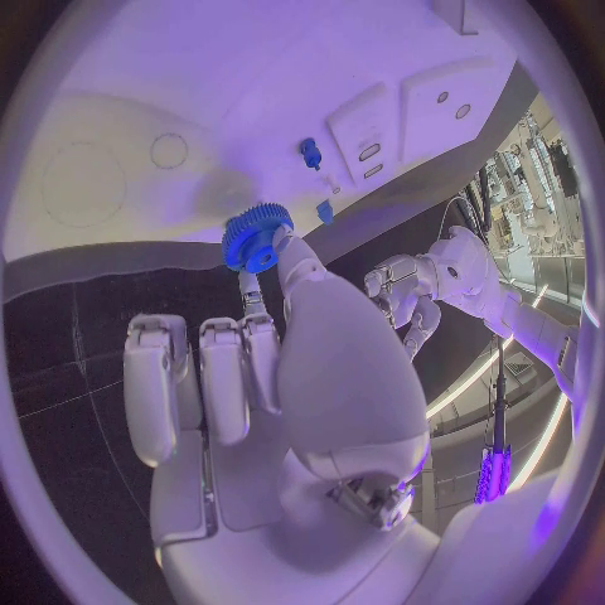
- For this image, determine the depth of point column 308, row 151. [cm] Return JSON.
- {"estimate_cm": 11}
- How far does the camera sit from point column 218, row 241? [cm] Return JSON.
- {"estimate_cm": 19}
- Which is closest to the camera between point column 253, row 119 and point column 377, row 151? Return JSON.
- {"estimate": "point column 253, row 119"}
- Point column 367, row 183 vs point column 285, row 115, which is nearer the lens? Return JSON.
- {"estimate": "point column 285, row 115"}
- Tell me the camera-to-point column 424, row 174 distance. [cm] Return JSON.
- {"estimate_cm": 22}
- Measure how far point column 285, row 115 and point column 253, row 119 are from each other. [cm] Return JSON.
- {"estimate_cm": 2}
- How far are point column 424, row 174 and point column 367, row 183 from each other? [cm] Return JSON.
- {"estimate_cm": 14}
